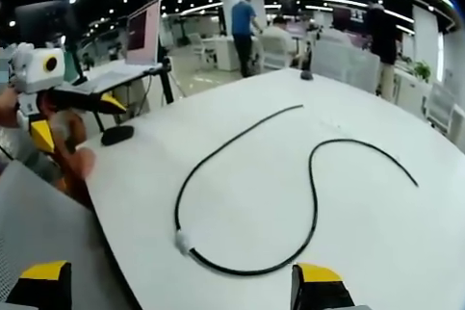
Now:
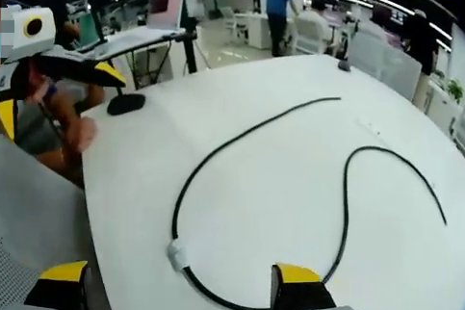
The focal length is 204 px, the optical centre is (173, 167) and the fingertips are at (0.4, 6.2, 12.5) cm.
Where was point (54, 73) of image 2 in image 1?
[64, 105]
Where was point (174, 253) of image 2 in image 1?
[181, 241]
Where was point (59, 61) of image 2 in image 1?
[68, 94]
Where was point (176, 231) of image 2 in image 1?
[179, 224]
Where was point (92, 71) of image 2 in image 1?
[98, 103]
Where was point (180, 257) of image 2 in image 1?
[186, 243]
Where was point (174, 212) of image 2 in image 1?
[175, 211]
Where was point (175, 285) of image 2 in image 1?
[185, 264]
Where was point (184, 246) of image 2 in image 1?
[187, 234]
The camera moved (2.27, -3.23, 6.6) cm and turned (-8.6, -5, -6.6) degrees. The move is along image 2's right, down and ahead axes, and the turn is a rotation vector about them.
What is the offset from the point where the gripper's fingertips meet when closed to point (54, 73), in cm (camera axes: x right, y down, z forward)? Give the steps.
Match in image 1: (64, 105)
Lens distortion: too large to triangulate
Depth ≈ 21.8 cm
Right of the camera ≈ -16.0 cm
Down from the camera ≈ -12.6 cm
Offset = (right, down, depth) - fingertips = (-16.0, -12.6, 21.8) - (0.4, 6.2, 12.5) = (-16.4, -18.8, 9.3) cm
Would the fingertips close on that exact spot? no
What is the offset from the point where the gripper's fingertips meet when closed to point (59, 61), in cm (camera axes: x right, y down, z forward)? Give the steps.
Match in image 1: (68, 94)
Lens distortion: too large to triangulate
Depth ≈ 20.8 cm
Right of the camera ≈ -14.9 cm
Down from the camera ≈ -13.8 cm
Offset = (right, down, depth) - fingertips = (-14.9, -13.8, 20.8) - (0.4, 6.2, 12.5) = (-15.3, -20.0, 8.3) cm
Would the fingertips close on that exact spot? no
